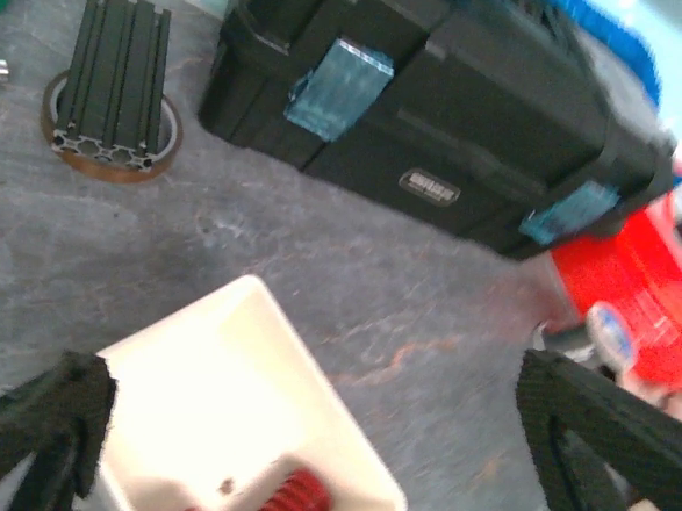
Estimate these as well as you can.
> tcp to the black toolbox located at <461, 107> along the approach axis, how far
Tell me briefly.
About 26.8cm.
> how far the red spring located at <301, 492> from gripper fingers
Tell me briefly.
About 19.1cm from the red spring located at <301, 492>.
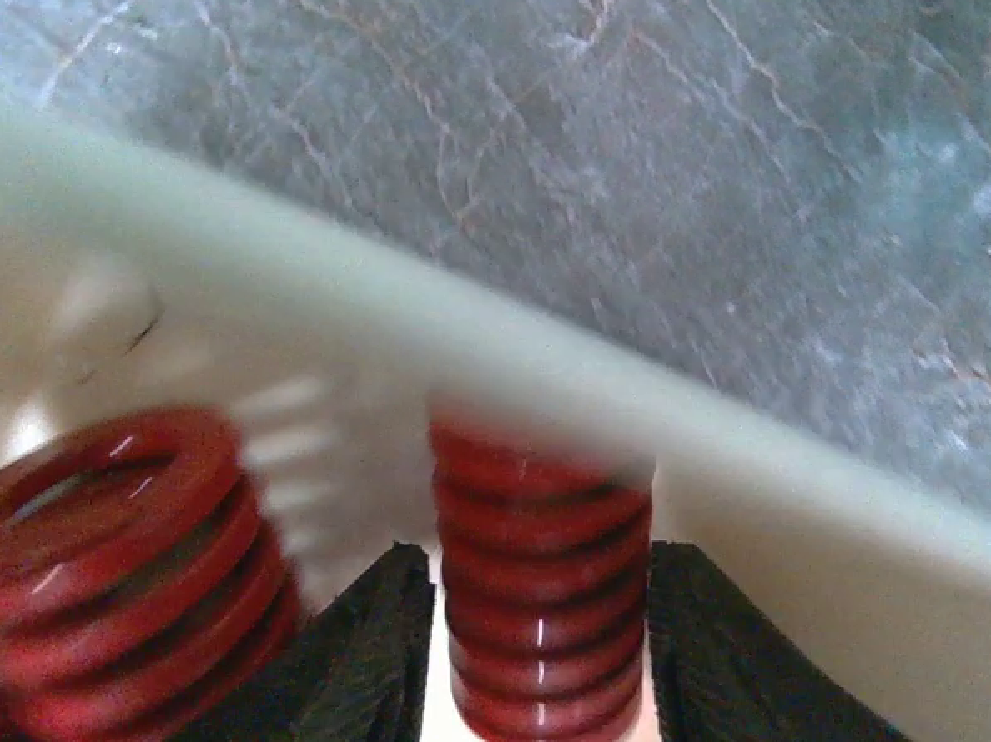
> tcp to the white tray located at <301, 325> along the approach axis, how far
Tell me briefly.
About 0.9cm.
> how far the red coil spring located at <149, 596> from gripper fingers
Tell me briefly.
About 5.2cm from the red coil spring located at <149, 596>.
